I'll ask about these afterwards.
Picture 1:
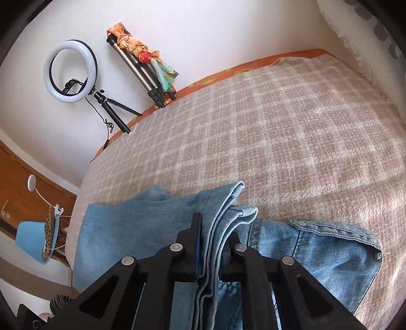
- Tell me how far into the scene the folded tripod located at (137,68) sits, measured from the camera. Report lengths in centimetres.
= 33.9
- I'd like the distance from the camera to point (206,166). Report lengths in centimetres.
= 22.7
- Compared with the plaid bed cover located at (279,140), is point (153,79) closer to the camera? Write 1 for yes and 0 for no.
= 0
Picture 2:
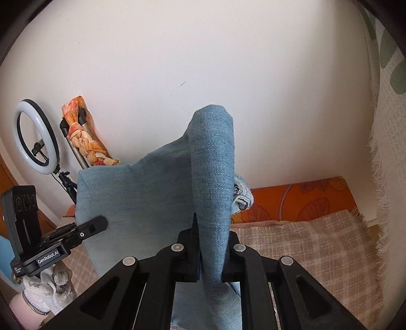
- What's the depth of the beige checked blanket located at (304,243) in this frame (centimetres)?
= 20.5
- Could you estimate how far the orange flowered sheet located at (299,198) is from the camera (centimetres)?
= 28.1
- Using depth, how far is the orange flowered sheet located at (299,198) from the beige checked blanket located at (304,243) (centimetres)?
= 10.6
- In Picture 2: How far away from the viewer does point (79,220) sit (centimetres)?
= 17.1
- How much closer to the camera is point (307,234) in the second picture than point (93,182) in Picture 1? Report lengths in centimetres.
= 29.2
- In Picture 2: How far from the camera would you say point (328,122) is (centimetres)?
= 19.5
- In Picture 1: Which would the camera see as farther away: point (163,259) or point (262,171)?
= point (262,171)
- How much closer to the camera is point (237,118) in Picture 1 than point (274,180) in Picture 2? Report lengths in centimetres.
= 5.2
